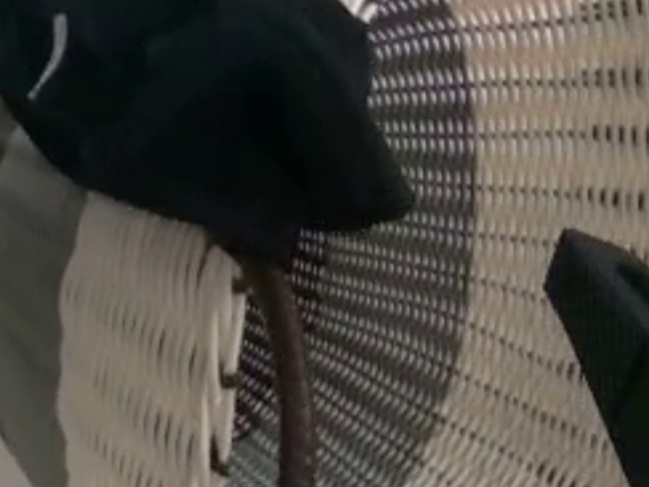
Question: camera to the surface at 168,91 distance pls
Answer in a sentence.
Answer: The depth of the surface at 168,91 is 260mm.

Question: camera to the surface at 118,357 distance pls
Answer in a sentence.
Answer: The depth of the surface at 118,357 is 378mm.

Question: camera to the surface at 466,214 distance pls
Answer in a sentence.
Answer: The depth of the surface at 466,214 is 625mm.

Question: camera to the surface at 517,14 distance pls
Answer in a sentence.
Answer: The depth of the surface at 517,14 is 549mm.

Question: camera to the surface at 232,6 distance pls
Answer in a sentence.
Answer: The depth of the surface at 232,6 is 256mm.

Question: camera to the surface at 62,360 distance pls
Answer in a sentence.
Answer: The depth of the surface at 62,360 is 424mm.

